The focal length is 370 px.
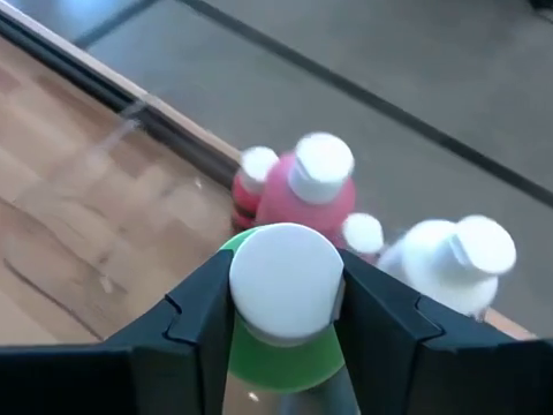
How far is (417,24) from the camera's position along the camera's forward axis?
1929mm

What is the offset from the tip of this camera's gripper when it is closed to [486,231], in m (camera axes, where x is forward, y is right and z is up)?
(0.059, 0.088, 0.007)

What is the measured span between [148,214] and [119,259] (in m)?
0.047

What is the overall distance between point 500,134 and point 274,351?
1844 millimetres

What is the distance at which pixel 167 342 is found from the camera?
0.187ft

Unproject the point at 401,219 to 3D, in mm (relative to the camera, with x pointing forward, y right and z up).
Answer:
(1365, 444, -43)

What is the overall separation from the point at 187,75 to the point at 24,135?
4.278ft

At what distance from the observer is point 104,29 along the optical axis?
5.296 feet

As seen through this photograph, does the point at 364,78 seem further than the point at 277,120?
Yes

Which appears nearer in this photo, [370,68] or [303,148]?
[303,148]

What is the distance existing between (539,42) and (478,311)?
2.374m

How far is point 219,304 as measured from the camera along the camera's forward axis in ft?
0.249

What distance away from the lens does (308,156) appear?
0.174 m

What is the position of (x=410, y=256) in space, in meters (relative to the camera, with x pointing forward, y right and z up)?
(0.185, 0.064, -0.024)

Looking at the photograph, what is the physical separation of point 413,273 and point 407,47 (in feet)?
6.287

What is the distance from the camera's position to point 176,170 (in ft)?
1.161

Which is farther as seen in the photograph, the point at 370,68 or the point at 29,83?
the point at 370,68

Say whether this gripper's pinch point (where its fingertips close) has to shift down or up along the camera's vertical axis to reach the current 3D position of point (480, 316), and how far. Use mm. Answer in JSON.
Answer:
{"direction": "down", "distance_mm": 38}

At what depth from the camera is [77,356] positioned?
0.033 m

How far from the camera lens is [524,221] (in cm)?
144.0

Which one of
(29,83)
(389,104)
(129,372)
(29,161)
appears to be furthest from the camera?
(389,104)

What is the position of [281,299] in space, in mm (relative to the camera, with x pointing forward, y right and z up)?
(85, 1, -21)

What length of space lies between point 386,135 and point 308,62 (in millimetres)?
490

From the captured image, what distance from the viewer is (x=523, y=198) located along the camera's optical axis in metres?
1.490

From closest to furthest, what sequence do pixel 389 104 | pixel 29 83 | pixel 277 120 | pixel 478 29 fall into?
pixel 29 83 → pixel 277 120 → pixel 389 104 → pixel 478 29

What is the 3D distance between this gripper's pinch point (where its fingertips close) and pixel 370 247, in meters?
0.129

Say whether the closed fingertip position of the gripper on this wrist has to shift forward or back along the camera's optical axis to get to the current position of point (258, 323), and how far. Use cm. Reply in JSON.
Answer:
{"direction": "back", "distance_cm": 2.7}
